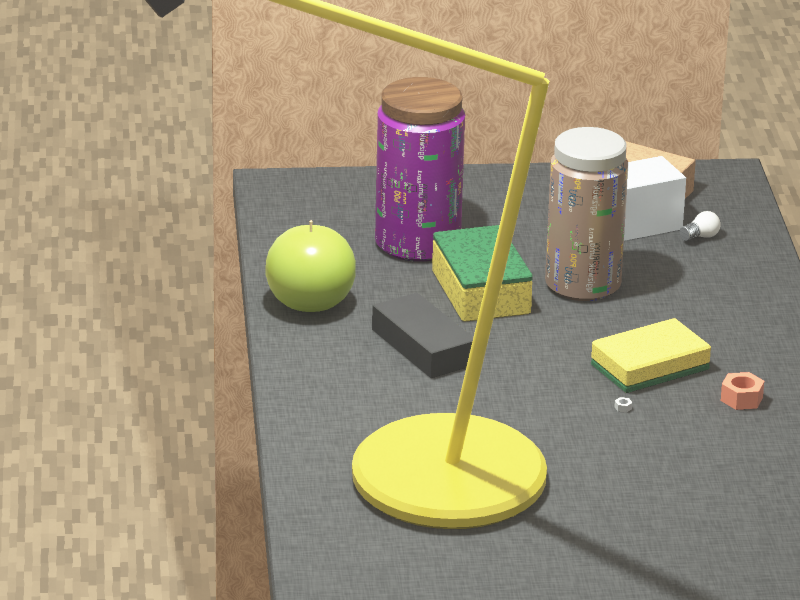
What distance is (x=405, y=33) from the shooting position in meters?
2.487

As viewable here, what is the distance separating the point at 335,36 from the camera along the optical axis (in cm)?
337.1

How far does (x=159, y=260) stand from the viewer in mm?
4686

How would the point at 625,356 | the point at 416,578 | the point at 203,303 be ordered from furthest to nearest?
the point at 203,303
the point at 625,356
the point at 416,578

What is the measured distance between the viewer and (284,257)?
2.883 m

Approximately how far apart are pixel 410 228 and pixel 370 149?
46.5 centimetres

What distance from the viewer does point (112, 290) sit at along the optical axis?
4607 mm

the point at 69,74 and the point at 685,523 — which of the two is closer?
the point at 685,523

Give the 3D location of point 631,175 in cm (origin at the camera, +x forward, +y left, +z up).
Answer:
(304.3, -21.3, 11.5)

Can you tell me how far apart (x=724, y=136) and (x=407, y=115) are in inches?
86.37

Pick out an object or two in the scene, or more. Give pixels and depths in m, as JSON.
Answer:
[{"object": "nut", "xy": [742, 390], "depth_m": 2.785}, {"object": "bulb", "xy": [701, 226], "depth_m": 3.041}]

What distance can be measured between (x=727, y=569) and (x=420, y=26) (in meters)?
0.962

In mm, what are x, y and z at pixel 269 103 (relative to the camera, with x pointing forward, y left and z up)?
(3402, 134, 202)

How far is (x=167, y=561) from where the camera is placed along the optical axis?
158.32 inches

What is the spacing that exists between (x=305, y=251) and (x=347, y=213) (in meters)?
0.213

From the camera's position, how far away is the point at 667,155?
3.128m

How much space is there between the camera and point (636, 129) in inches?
135.97

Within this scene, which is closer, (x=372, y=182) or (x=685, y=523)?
(x=685, y=523)
